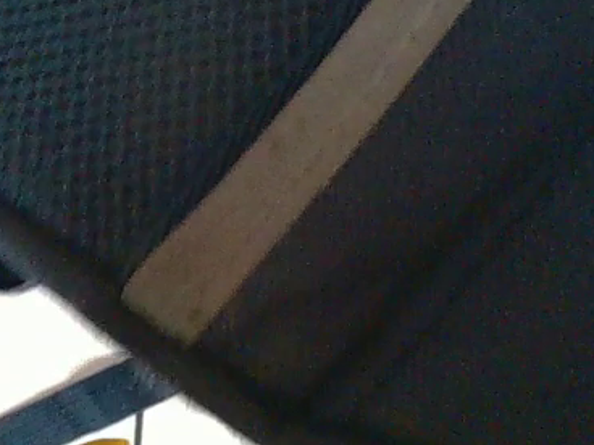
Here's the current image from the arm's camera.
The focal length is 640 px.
**Question:** How far does pixel <233, 223> sit from pixel <29, 221> in centimeters? Just the number.
**Answer:** 2.3

**Question:** For this image, determine the depth of pixel <29, 221>. Answer in centimeters. Just the number.
**Answer:** 6.9

**Question:** Can you tell how far pixel <250, 245> is from the camera in centimeters? Just the number.
**Answer:** 6.9

